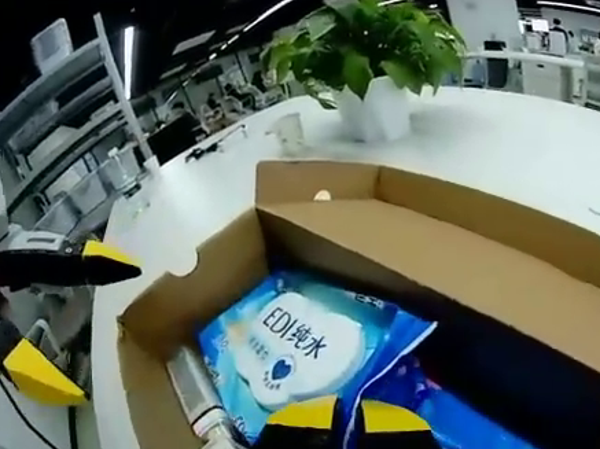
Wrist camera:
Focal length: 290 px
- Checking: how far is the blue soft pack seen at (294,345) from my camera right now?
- 159 millimeters.
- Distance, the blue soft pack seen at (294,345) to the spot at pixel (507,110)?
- 717 millimeters.
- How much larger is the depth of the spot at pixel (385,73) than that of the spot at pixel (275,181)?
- 176 millimeters.
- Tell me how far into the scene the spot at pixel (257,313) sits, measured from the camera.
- 205 millimeters.
